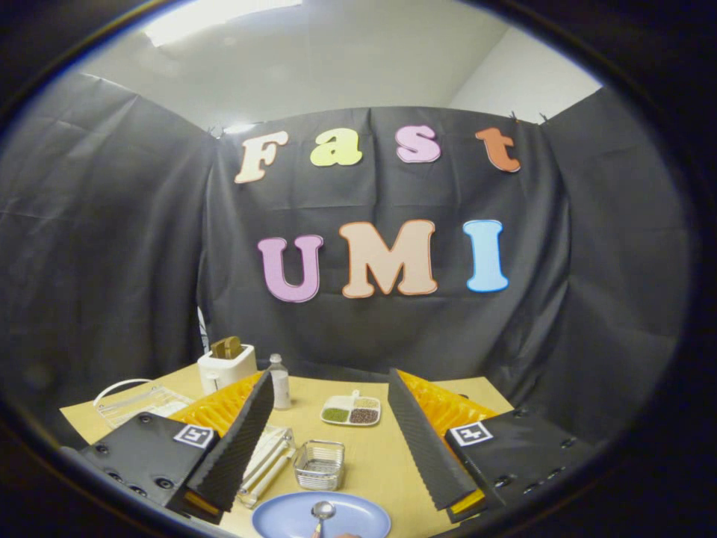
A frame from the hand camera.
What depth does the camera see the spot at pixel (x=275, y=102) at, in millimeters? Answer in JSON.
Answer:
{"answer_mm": 1165}
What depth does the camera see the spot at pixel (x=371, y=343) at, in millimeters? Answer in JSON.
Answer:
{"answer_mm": 860}
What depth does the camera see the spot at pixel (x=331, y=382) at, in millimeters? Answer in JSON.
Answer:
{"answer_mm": 734}
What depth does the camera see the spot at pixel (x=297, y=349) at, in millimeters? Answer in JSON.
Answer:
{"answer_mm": 918}
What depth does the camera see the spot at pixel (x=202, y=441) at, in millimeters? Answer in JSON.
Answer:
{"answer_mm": 48}
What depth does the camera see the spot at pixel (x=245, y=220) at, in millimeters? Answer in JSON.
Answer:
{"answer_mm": 1009}
